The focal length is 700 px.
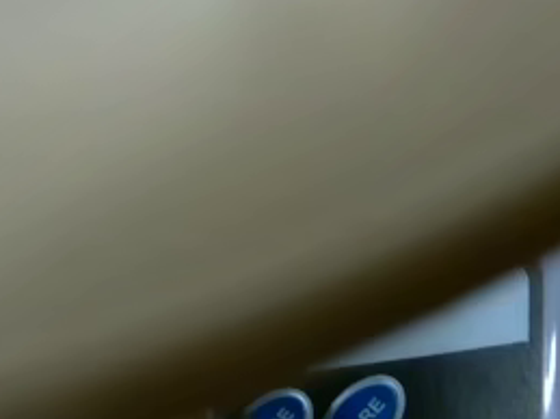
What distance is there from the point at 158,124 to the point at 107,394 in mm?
46

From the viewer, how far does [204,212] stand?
121 mm

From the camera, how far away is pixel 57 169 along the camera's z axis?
116mm

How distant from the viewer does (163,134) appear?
12.0cm

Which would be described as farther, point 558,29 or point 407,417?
point 558,29

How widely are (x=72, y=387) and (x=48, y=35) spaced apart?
59mm

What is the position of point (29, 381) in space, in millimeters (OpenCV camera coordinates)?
(-41, 28, 113)

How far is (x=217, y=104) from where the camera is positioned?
12.2cm

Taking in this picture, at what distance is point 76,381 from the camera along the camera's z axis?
0.114m

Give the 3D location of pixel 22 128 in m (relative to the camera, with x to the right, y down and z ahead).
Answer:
(-0.043, -0.014, 0.115)

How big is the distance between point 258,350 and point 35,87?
5.8cm

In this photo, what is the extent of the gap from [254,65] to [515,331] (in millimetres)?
61

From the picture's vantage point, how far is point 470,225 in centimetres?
12.9

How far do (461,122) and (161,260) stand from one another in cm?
6.0

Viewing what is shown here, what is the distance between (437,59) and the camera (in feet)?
0.423

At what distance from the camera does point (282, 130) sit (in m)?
0.124

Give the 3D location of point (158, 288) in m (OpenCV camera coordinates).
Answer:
(-0.021, 0.013, 0.118)

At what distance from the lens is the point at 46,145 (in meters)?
0.116

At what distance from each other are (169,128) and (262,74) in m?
0.019
